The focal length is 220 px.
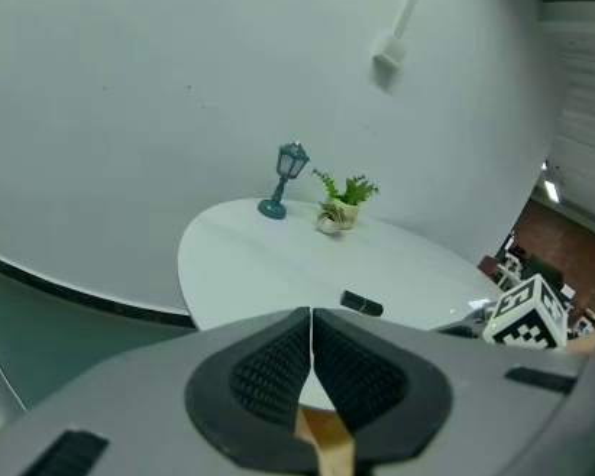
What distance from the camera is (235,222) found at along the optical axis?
45.5cm

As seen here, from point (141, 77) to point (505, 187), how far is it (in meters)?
2.044

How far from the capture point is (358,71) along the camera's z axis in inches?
22.17

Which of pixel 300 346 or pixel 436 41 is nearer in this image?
pixel 300 346

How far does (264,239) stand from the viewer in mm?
446

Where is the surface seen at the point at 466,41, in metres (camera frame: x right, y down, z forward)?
(0.729, -0.820, 0.543)

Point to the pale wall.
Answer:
(139, 19)

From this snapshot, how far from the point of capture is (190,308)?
0.245 meters

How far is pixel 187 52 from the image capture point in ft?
1.422

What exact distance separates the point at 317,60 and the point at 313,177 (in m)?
0.385

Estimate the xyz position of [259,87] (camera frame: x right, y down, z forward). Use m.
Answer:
(-0.116, -0.429, 0.535)

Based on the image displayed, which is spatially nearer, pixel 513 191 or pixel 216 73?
pixel 216 73

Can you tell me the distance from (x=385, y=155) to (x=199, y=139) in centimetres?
66.3

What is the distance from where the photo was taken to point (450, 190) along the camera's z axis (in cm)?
96.2

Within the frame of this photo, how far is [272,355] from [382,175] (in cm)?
85.3

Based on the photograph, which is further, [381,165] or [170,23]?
[381,165]

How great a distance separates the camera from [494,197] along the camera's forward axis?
1140 mm

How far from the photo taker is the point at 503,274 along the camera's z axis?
2.813m
